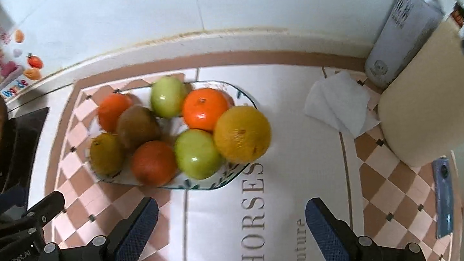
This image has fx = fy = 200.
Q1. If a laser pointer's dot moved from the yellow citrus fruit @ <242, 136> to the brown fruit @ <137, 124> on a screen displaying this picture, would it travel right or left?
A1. left

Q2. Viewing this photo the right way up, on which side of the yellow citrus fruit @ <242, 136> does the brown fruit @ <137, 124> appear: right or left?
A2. left

